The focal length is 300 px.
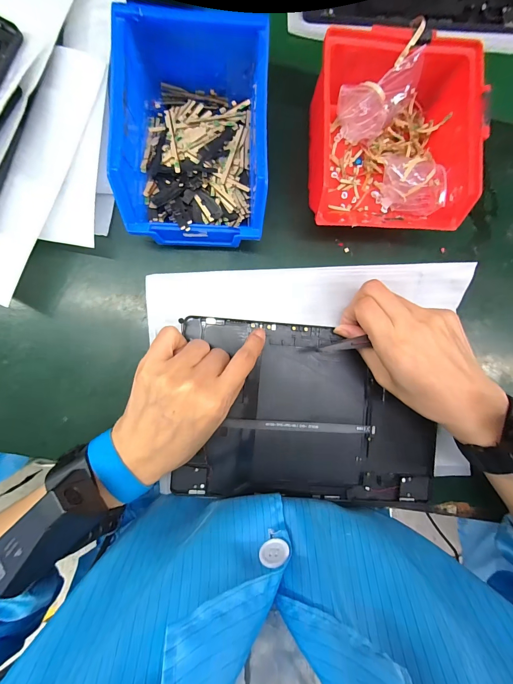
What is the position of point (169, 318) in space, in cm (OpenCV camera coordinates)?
(-7.6, -2.0, 26.2)

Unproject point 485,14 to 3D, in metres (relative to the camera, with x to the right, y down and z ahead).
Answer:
(0.232, -0.333, 0.306)

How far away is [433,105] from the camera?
269 millimetres

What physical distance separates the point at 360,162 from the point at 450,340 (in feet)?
0.595

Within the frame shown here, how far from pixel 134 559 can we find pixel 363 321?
23.2 cm

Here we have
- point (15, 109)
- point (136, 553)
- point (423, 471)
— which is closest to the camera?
point (136, 553)

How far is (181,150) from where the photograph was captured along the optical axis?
0.242m

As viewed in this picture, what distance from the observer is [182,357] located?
219mm

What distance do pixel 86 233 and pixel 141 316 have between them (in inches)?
3.00

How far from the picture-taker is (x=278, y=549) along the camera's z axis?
0.653 feet

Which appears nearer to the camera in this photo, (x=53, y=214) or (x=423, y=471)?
(x=53, y=214)

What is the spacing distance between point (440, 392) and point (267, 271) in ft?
0.563

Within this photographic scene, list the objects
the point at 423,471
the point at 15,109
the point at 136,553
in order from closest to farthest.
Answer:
the point at 136,553 → the point at 15,109 → the point at 423,471

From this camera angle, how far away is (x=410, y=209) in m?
0.282

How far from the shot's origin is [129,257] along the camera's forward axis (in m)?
0.268

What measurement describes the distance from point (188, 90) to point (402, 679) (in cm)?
40.6

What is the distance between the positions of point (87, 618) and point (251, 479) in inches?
5.52

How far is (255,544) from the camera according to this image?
20.6 centimetres

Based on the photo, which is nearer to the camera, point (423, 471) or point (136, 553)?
point (136, 553)

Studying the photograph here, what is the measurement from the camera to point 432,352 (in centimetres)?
21.5

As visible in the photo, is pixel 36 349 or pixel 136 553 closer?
pixel 136 553

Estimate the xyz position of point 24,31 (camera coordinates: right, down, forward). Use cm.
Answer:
(-16.8, -22.6, 21.9)

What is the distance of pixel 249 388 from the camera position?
0.889 ft
